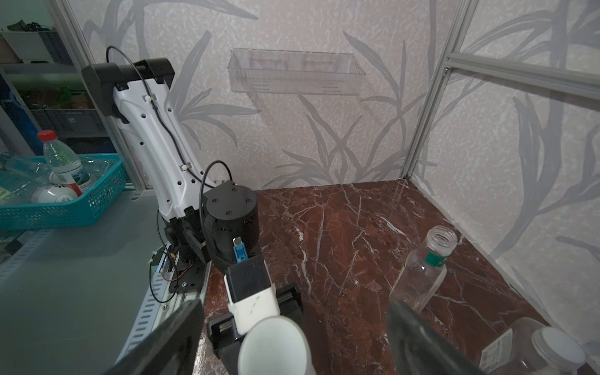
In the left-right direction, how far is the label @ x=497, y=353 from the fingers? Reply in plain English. 318 millimeters to the right or so.
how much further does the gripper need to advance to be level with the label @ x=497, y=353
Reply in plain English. It's 128 millimeters.
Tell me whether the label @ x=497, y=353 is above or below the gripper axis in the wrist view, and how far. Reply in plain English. I'd say 273 millimeters down.
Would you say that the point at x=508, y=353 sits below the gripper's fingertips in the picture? Yes.
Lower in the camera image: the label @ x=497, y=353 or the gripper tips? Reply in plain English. In the camera image, the label @ x=497, y=353 appears lower than the gripper tips.
